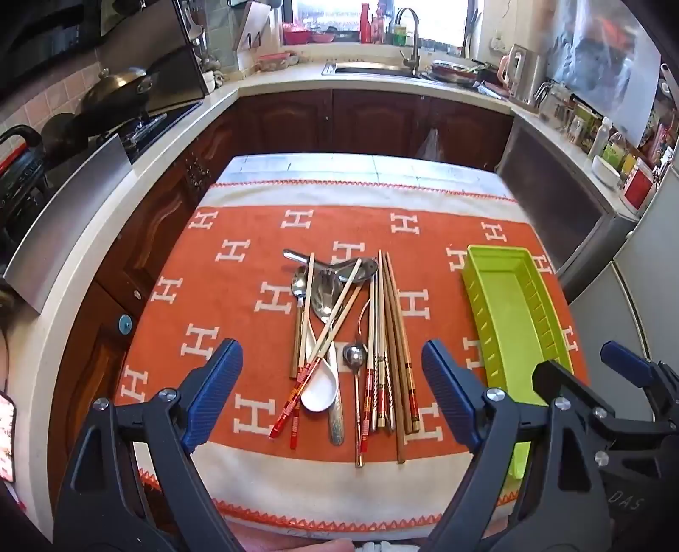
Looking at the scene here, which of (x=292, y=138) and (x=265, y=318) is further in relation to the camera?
(x=292, y=138)

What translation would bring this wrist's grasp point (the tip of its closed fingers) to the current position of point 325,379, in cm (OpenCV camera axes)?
(-0.7, 8.2, 12.5)

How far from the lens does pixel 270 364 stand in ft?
0.90

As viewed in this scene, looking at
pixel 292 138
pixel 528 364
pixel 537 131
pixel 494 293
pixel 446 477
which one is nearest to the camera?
pixel 446 477

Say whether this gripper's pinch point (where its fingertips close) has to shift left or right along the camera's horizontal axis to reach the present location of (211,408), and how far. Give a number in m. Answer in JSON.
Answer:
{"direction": "left", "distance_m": 0.045}

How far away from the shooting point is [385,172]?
519mm

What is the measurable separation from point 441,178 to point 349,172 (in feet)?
0.67

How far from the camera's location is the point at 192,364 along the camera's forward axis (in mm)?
269

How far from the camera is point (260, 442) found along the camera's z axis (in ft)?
0.72

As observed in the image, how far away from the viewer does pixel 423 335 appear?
296mm

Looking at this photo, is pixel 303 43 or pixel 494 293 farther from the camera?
pixel 303 43

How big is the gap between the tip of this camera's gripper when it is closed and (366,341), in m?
0.17

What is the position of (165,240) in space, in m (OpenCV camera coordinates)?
(-0.383, -0.061, 0.510)

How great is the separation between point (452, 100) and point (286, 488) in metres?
1.16

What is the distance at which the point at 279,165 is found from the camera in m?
0.54

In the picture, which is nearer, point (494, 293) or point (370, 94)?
point (494, 293)

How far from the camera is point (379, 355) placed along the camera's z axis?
0.27 meters

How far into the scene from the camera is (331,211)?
43.2 centimetres

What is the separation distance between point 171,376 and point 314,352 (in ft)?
0.60

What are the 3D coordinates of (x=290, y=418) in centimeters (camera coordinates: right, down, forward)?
(-4.3, 15.7, 23.7)

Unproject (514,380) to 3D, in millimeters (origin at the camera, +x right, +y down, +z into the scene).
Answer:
(227, 141, 245)

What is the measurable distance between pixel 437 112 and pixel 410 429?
1.02 m

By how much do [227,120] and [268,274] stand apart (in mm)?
705

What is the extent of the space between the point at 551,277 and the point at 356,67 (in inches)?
47.90

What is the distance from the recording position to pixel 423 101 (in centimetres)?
79.2

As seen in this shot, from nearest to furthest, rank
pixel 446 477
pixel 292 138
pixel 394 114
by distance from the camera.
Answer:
pixel 446 477 → pixel 394 114 → pixel 292 138

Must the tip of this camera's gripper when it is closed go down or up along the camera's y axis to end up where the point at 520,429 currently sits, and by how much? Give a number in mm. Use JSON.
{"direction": "down", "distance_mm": 18}
